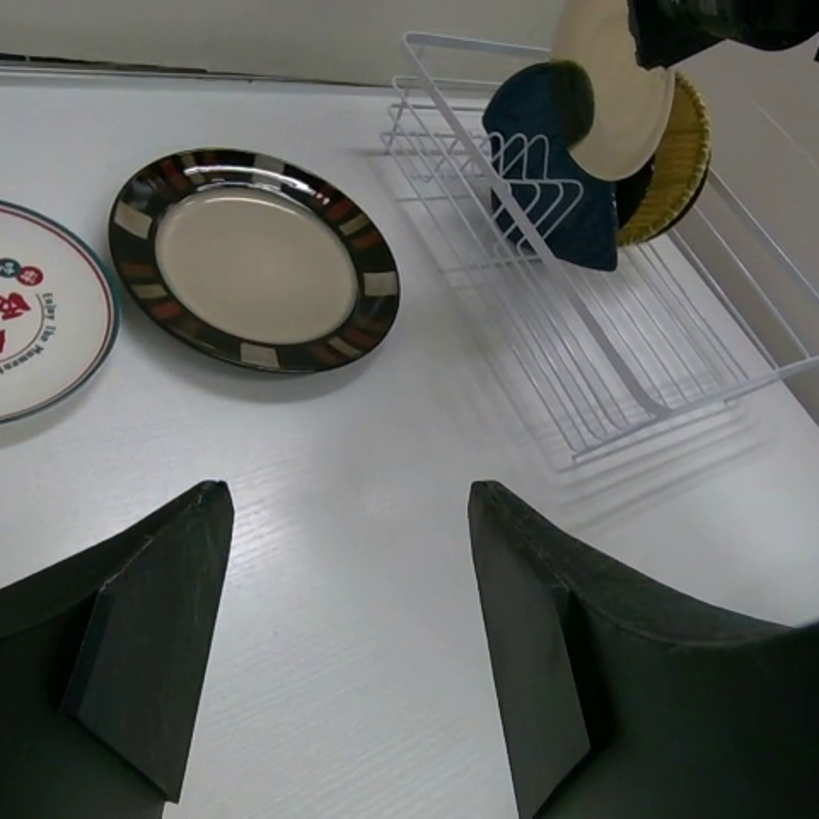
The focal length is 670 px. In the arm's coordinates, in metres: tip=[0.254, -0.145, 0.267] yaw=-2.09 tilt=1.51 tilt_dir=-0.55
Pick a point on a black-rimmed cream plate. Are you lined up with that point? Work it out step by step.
Black-rimmed cream plate: at (244, 255)
Where the gripper would land if lowered straight down: (186, 718)
Gap right in the image ≈ -0.008 m (measured parallel to the ground, though from here the point appears right of the landing spot)
Gap up in the image ≈ 0.331 m
Image right, in the arm's axes = (cos(yaw), sin(yaw)) = (cos(-2.09), sin(-2.09)) = (-0.496, -0.868)
Image up, in the arm's axes = (-sin(yaw), cos(yaw)) = (0.868, -0.496)
Move = gap right × image right + gap up × image up = -0.008 × (-0.496, -0.868) + 0.331 × (0.868, -0.496) = (0.291, -0.157) m
Target = tip + move = (0.254, -0.145) + (0.291, -0.157) = (0.545, -0.302) m
Length of the move = √(0.291² + (-0.157)²) = 0.331 m
Lined up (within 0.02 m)? 0.331 ≥ 0.02, so no
